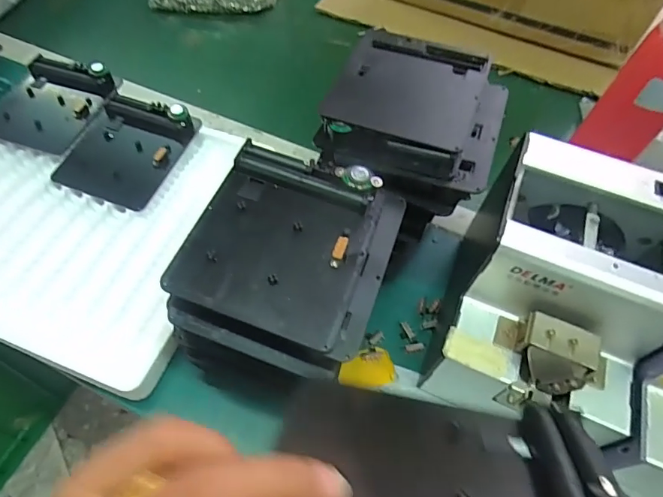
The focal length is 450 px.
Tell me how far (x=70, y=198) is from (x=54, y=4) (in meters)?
0.477

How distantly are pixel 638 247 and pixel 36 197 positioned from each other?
21.14 inches

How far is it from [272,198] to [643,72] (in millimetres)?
381

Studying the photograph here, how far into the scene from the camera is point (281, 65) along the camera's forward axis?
2.072 feet

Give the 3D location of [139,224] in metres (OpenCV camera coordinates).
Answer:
(-0.189, -0.023, 0.428)

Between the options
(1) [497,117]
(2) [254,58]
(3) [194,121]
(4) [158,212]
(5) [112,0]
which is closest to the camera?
(1) [497,117]

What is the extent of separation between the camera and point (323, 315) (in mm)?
268

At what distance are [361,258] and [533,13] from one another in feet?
1.838

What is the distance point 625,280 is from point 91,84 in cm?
54.0

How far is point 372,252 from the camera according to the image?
0.300 metres

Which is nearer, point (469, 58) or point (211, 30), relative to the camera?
point (469, 58)

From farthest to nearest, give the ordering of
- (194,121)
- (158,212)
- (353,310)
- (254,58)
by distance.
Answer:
(254,58)
(194,121)
(158,212)
(353,310)

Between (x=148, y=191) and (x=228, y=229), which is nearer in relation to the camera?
(x=228, y=229)

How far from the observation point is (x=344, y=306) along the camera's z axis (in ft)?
0.898

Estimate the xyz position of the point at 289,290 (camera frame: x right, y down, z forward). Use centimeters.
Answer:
(-2.6, 2.6, 27.5)

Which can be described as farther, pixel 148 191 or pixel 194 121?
pixel 194 121

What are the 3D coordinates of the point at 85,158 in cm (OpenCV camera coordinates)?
(-26.3, -9.6, 46.0)

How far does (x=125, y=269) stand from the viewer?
40.3cm

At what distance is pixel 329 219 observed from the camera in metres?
0.305

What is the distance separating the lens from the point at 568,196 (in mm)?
360

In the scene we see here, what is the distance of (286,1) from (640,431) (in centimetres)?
71.9

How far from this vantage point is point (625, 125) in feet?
1.561

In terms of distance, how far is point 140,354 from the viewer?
0.349m
